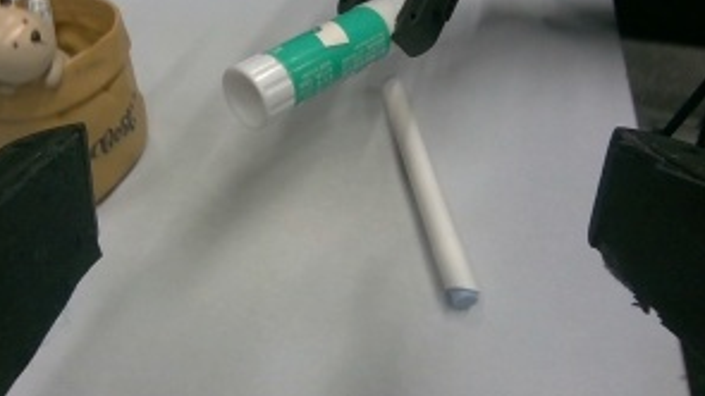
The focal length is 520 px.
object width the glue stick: 0.021 m
